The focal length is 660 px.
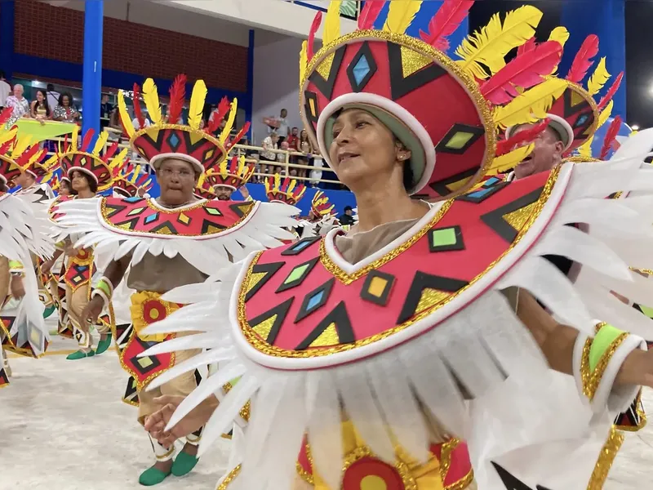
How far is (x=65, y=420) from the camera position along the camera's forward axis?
416 cm

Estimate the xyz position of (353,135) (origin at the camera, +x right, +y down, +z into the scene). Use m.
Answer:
(0.06, -0.24, 1.46)

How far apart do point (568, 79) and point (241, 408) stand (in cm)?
190

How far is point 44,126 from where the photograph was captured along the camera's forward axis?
9.84 m

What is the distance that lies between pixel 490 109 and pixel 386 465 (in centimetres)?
77

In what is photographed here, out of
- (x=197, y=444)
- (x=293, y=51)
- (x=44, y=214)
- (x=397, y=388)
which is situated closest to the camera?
(x=397, y=388)

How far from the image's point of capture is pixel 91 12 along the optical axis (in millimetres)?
9854

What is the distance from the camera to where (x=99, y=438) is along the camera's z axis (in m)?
3.80

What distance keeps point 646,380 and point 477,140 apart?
23.3 inches

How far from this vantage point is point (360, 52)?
4.68 feet

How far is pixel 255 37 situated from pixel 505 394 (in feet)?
56.7

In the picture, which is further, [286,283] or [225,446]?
[225,446]

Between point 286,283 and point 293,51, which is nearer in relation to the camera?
point 286,283

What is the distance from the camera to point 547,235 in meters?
1.16

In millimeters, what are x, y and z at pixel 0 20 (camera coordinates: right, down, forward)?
(-7019, -4823, 14052)

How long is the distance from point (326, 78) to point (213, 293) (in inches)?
22.1

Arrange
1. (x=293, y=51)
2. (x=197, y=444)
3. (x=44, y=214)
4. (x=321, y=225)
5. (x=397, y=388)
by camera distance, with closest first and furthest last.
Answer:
(x=397, y=388), (x=197, y=444), (x=44, y=214), (x=321, y=225), (x=293, y=51)

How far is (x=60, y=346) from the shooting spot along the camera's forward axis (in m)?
6.71

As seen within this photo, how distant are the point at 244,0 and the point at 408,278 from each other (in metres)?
12.3

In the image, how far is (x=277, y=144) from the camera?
14.5 m

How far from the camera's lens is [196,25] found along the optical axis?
16.4 metres

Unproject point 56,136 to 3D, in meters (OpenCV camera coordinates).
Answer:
(-4.23, -1.69, 10.24)
